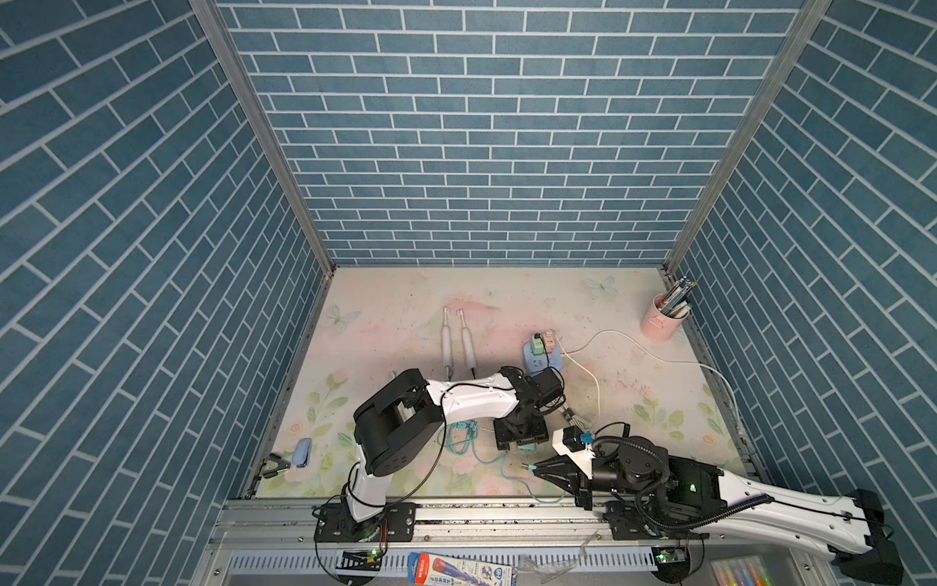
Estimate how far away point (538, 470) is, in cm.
65.8
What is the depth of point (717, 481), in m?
0.555
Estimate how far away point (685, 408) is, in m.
0.922
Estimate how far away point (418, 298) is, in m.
1.151
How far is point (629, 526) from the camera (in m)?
0.749
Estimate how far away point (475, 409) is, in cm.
56.1
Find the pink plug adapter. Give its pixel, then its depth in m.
(549, 336), 0.961 m
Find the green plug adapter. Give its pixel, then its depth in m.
(537, 348), 0.949 m
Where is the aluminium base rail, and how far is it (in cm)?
(538, 536), 74.2 cm
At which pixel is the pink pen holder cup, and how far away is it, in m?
(664, 313), 1.001 m
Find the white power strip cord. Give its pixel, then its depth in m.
(647, 347), 1.036 m
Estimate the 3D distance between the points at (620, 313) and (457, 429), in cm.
61.0
